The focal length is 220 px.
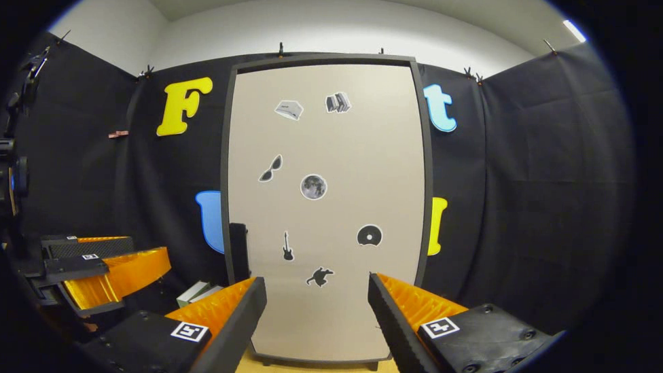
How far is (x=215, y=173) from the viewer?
2.629 ft

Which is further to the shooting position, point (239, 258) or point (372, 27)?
point (372, 27)

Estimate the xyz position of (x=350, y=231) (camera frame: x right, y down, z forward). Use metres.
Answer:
(0.034, 0.088, 0.369)

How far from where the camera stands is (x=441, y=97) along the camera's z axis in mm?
946

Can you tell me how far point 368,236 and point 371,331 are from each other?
26.3cm

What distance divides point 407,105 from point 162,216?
1067mm

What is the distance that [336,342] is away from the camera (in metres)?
0.38

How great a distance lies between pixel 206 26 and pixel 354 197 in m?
1.48

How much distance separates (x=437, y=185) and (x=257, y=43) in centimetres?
123.4

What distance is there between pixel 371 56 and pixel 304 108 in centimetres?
19.4

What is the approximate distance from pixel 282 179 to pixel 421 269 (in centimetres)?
32.0

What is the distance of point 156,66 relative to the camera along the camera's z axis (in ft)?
2.57

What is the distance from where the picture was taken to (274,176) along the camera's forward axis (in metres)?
0.38

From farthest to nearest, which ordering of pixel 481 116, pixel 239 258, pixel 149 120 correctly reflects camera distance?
1. pixel 481 116
2. pixel 149 120
3. pixel 239 258

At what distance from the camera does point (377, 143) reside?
0.37 m

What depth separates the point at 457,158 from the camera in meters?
0.96

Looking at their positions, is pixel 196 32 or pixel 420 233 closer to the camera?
pixel 420 233

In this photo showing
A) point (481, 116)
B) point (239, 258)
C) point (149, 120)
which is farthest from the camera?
point (481, 116)

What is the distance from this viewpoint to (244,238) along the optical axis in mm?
353

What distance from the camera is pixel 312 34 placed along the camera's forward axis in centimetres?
90.9

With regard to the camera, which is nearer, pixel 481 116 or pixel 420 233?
pixel 420 233

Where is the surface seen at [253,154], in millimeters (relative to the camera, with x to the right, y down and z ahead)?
(-144, -66, 377)

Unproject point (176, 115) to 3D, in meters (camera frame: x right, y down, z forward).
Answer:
(-0.728, -0.381, 0.784)
